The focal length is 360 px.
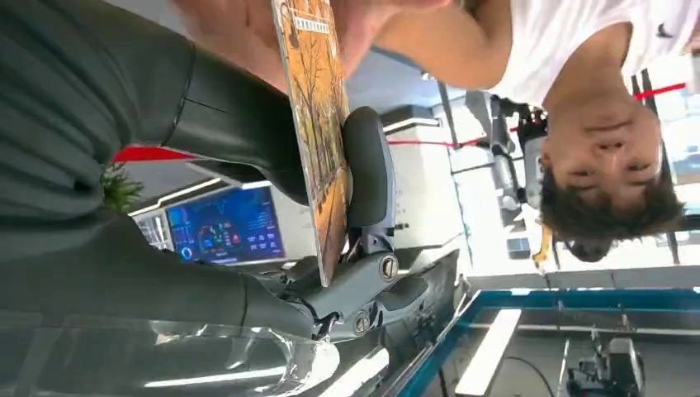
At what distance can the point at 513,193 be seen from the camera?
6.306ft

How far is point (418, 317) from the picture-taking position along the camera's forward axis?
308.4 cm

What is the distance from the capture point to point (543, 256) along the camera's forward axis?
1.691 meters

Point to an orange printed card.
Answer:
(318,124)

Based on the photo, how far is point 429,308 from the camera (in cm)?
323.2
